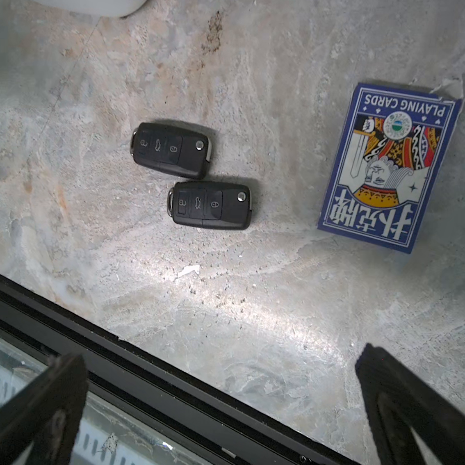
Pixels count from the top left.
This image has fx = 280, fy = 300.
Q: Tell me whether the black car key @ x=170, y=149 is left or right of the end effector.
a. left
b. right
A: a
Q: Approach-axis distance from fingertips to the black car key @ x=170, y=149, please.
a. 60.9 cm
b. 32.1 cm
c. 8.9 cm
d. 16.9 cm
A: d
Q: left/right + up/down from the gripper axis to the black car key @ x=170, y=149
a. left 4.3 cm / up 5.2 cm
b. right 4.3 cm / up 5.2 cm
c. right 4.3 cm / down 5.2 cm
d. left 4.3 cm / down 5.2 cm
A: a
